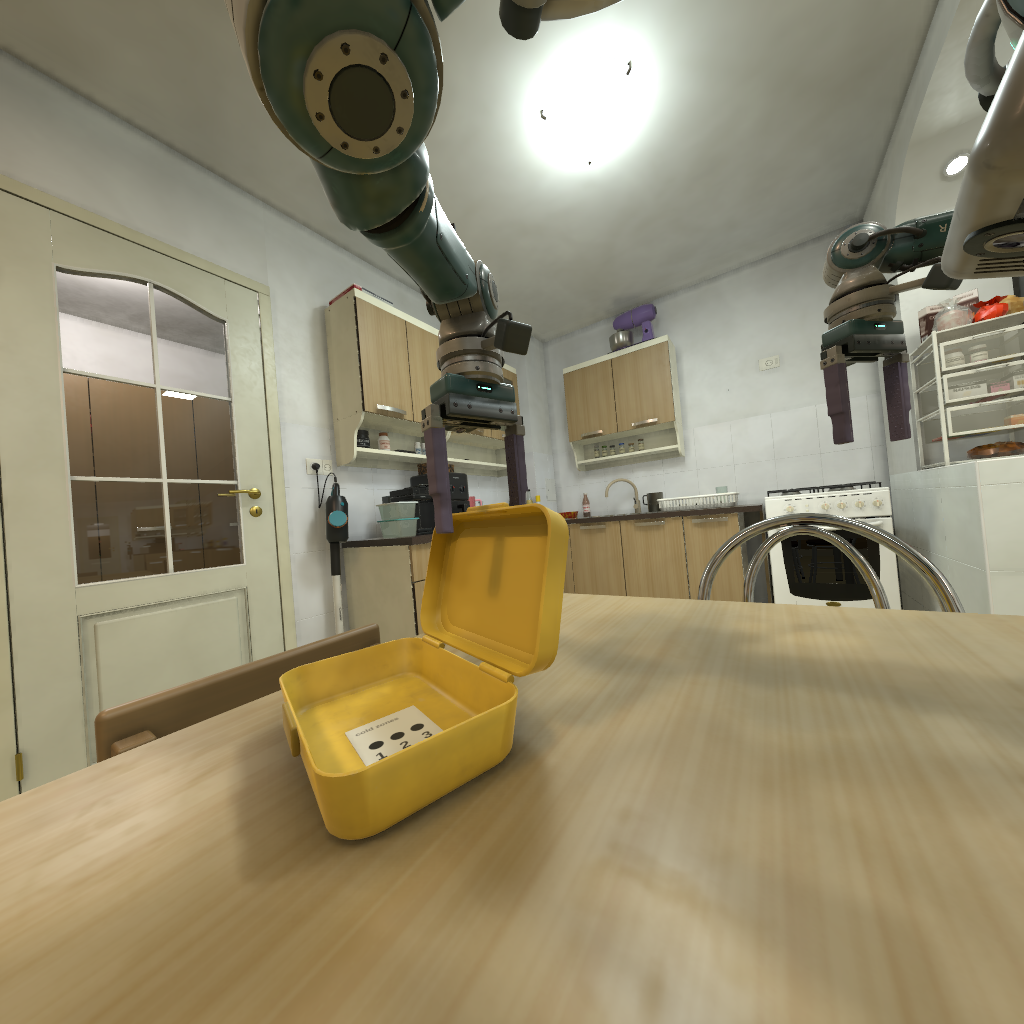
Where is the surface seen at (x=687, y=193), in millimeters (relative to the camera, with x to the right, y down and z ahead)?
(958, -1738, 2029)

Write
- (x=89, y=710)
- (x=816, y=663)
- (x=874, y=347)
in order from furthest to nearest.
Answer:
1. (x=89, y=710)
2. (x=874, y=347)
3. (x=816, y=663)

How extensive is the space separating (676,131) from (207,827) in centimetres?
258.2

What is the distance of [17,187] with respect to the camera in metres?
1.222

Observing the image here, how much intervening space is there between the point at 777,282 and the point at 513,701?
11.296 ft

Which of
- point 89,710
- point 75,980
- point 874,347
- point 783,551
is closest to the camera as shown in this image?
point 75,980

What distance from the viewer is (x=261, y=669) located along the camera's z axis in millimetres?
531

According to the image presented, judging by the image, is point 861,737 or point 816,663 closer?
point 861,737

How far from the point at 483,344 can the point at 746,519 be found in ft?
9.759

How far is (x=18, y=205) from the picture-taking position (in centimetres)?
122.3

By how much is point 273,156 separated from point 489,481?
2206 millimetres

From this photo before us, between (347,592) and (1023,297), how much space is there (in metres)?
3.352

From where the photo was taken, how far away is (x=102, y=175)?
1.397m

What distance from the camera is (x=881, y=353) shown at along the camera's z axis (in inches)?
18.59

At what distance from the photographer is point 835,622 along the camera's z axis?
0.476 metres

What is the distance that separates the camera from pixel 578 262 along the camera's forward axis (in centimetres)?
251.4

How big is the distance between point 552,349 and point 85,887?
12.731 ft

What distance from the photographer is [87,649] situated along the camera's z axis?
1.275 m

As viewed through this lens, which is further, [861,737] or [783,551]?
[783,551]

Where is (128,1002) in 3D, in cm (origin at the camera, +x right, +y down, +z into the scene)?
(-14.4, 18.4, 14.0)

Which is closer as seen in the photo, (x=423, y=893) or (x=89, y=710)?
(x=423, y=893)

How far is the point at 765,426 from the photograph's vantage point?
265.5 cm

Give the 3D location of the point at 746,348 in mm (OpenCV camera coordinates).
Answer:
(1708, -1191, 2707)
